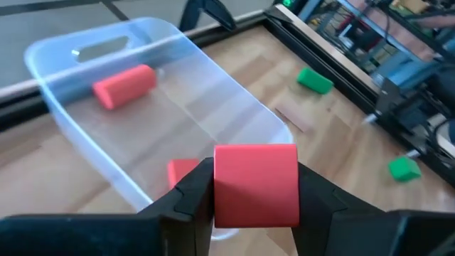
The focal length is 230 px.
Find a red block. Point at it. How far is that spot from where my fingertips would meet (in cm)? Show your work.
Where the fingertips would meet: pixel (250, 170), depth ≈ 11.0 cm
Red block: pixel (255, 183), depth ≈ 8.6 cm
Forward = object depth - fingertip depth = 8.6 - 11.0 = -2.4 cm
Right of the fingertips ≈ 0.0 cm
Down from the fingertips ≈ 0.1 cm
Total distance = sqrt(forward^2 + right^2 + down^2) = sqrt((-2.4)^2 + 0.0^2 + 0.1^2) = 2.4 cm
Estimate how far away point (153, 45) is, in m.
0.258
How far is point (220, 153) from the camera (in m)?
0.088
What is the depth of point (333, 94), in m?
0.473
